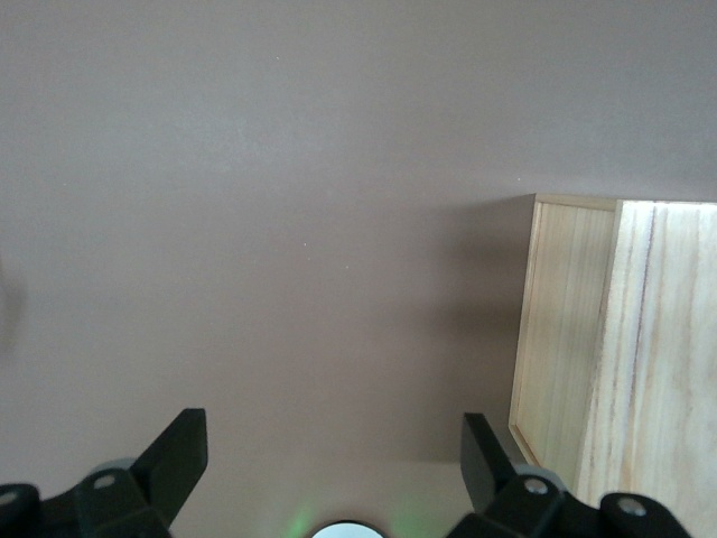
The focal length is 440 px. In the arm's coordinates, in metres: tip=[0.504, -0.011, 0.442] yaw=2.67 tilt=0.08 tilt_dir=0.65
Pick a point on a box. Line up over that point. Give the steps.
Box: pixel (626, 359)
Spot straight below the gripper: (366, 266)
Error right in the image ≈ 0.246 m
Error up in the image ≈ -0.061 m
Image right, in the arm's axes = (cos(yaw), sin(yaw)) = (cos(2.67), sin(2.67)) = (-0.891, 0.454)
Image up, in the arm's axes = (-sin(yaw), cos(yaw)) = (-0.454, -0.891)
Move = error right × image right + error up × image up = 0.246 × (-0.891, 0.454) + (-0.061) × (-0.454, -0.891) = (-0.191, 0.166) m
Goal = tip + move = (0.504, -0.011) + (-0.191, 0.166) = (0.313, 0.155) m
Distance to move = √((-0.191)² + 0.166²) = 0.253 m
Lined up before the move (within 0.02 m)? 0.253 ≥ 0.02, so no
